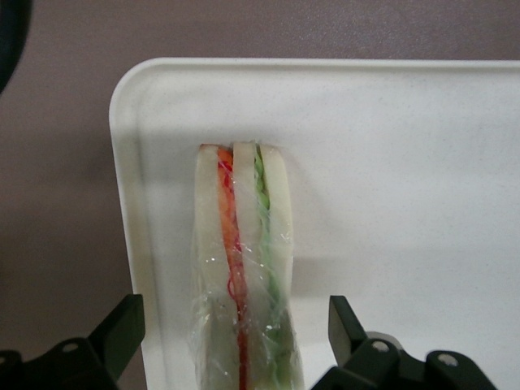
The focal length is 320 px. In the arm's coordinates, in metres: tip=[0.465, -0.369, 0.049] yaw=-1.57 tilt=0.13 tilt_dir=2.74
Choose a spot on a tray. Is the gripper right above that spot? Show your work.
Tray: at (400, 149)
Spot straight below the gripper: (238, 300)
Error right in the picture: about 0.091 m
Error up in the picture: about 0.071 m
Picture right, in the arm's axes = (cos(yaw), sin(yaw)) = (cos(-1.57), sin(-1.57)) = (0.001, -1.000)
Picture up, in the arm's axes = (-sin(yaw), cos(yaw)) = (1.000, 0.001)
Move = error right * picture right + error up * picture up = 0.091 * (0.001, -1.000) + 0.071 * (1.000, 0.001) = (0.071, -0.091) m
Goal = tip + move = (0.465, -0.369) + (0.071, -0.091) = (0.536, -0.460) m
Distance to move = sqrt(0.071^2 + (-0.091)^2) = 0.115 m
Lined up (within 0.02 m)? 0.115 >= 0.02, so no
